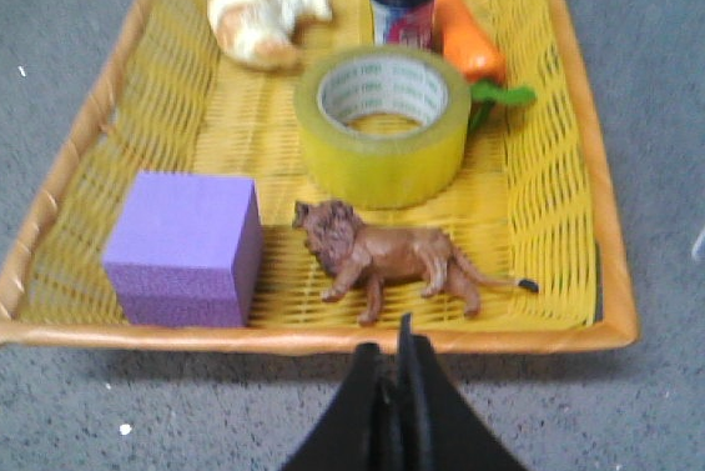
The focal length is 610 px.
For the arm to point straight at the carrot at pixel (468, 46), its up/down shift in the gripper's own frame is 1.3 inches up.
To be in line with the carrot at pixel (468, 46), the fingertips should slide 2.2 inches right.
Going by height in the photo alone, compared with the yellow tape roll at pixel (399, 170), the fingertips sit lower.
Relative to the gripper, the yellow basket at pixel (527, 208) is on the right.
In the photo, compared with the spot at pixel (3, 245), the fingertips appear lower.
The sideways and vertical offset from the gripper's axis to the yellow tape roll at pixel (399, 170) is 0.2 inches right and 1.1 inches down.
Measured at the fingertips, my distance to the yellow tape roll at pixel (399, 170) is 9.7 inches.
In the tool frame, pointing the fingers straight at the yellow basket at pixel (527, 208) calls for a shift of 3.2 inches right and 2.0 inches down.
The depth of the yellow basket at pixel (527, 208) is 14.4 inches.
